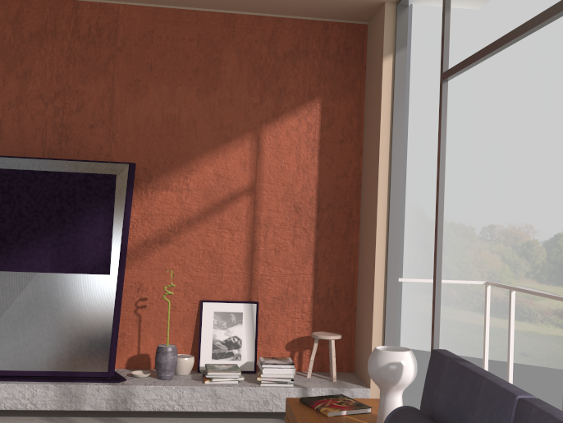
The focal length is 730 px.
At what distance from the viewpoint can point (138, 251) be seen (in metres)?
5.78

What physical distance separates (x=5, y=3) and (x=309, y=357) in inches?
145

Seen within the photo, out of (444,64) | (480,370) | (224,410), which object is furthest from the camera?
(224,410)

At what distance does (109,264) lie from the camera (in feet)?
17.5

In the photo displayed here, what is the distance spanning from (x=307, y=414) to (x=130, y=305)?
2677mm

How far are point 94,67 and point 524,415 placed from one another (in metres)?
4.57

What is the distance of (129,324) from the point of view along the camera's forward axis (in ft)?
18.9

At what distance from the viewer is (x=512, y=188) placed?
21624 millimetres

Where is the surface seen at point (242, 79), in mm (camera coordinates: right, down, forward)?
(-316, -1073, 5887)

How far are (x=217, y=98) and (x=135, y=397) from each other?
2369 millimetres

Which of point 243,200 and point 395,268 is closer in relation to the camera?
point 395,268

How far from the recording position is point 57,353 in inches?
206

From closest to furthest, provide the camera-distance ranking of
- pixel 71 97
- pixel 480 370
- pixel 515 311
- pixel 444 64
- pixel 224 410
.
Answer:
pixel 480 370
pixel 444 64
pixel 224 410
pixel 71 97
pixel 515 311

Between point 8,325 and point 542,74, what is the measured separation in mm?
19344

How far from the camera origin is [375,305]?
539 cm

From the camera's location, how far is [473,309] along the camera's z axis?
872 inches

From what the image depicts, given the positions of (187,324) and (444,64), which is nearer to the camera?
(444,64)

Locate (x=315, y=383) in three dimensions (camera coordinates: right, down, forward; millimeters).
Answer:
(257, 1284, 5498)

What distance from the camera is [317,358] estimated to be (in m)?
5.92

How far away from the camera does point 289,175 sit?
5918 mm

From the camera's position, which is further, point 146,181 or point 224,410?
point 146,181

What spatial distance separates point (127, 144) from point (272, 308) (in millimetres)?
1741

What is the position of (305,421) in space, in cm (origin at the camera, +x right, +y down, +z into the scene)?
(11, 95, 331)
